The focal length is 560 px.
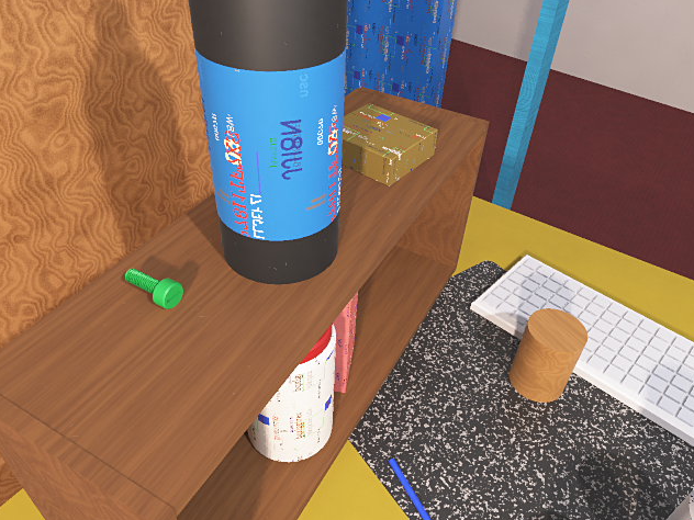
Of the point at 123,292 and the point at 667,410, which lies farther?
the point at 667,410

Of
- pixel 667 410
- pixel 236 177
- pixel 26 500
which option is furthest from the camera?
pixel 667 410

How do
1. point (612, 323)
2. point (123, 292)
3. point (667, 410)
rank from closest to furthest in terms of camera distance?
point (123, 292), point (667, 410), point (612, 323)

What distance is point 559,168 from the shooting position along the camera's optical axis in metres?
2.504

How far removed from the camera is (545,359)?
1.789 feet

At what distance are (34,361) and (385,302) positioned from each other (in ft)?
1.346

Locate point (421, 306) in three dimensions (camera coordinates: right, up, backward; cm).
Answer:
(8.9, -5.6, -67.1)

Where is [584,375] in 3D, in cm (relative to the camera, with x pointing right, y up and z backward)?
(25.7, -12.5, -60.6)

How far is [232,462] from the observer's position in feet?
1.675

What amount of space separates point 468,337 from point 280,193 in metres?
0.377

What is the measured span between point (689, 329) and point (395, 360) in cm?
36.4

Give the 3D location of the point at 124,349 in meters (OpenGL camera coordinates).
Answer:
(-0.138, -0.056, -0.348)

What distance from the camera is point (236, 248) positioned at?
0.387 m

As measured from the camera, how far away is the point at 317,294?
39.1cm

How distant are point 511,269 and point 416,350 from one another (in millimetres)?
185

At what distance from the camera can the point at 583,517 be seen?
49.5 centimetres

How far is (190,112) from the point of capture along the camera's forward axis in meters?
0.803

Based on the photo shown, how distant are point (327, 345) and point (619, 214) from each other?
2.140 m

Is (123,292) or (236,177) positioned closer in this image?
(236,177)

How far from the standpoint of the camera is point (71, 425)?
307mm

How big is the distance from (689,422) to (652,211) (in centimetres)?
198.1

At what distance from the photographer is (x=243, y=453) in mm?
517
